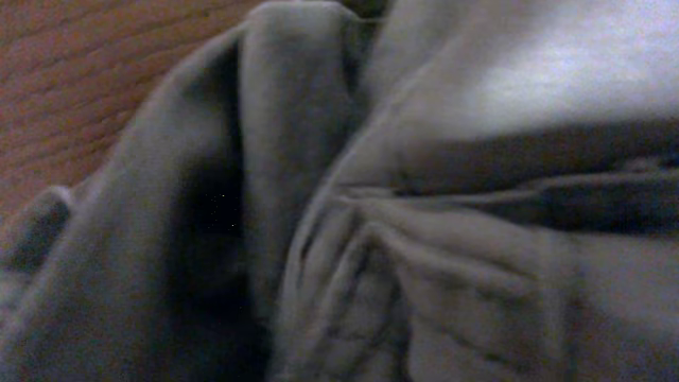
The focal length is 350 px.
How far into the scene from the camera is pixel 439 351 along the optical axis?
5.8 centimetres

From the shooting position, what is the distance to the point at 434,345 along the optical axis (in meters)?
0.059

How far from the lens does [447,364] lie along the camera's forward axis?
0.180 ft
